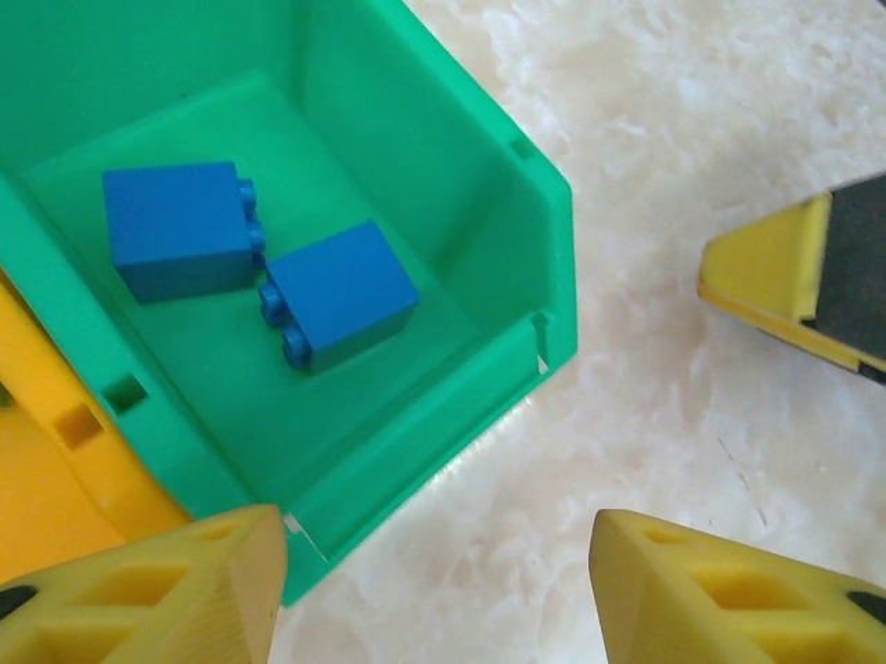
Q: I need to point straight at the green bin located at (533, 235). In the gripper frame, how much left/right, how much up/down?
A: The gripper should go 0.027 metres right and 0.030 metres up.
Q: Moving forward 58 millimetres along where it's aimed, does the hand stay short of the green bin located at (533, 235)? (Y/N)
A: Y
